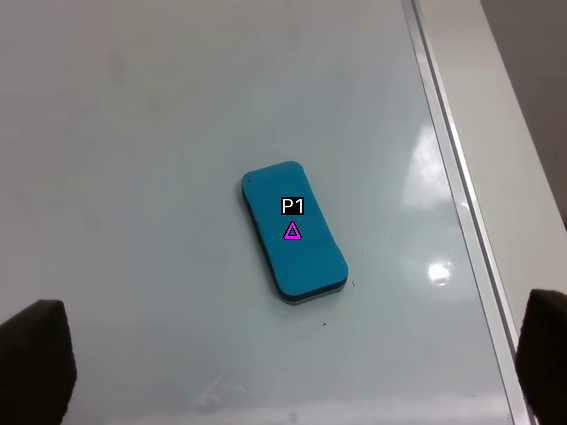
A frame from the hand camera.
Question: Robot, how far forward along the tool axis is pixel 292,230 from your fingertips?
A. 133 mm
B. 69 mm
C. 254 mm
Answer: C

